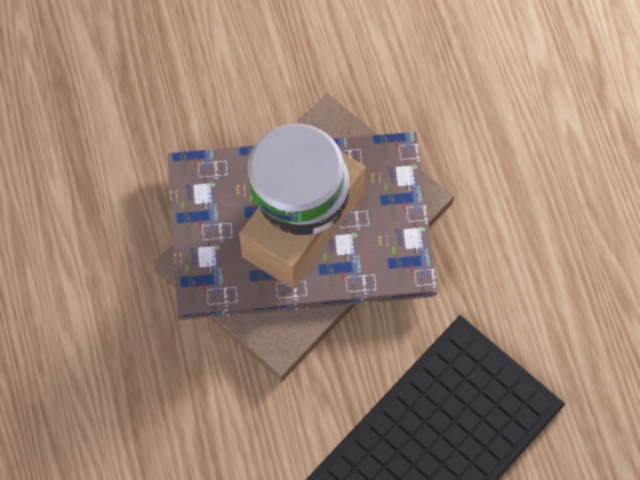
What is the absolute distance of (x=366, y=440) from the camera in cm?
143.2

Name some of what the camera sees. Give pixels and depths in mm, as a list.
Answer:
- can (295, 173): 1367 mm

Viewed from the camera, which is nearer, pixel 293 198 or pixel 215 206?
pixel 293 198

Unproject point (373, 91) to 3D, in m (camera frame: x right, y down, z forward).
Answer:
(0.055, -0.151, 1.584)

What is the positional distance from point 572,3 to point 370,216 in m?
0.336

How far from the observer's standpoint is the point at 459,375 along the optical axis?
1.455m

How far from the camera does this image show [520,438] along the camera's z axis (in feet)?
4.708

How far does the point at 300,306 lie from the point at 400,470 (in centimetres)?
18.1

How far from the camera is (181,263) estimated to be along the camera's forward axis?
147.7 centimetres

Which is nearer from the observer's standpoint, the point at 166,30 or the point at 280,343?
the point at 280,343

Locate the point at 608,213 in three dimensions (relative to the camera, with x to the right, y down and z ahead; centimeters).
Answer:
(28.5, -2.6, 153.3)

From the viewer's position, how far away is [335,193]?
4.491ft

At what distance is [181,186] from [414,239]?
0.232 metres

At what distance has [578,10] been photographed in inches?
63.70

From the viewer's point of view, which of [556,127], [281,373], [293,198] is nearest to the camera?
[293,198]

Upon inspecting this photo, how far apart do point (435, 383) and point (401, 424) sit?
0.168 feet

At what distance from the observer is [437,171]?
61.05 inches

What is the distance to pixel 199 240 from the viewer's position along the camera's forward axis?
4.875ft
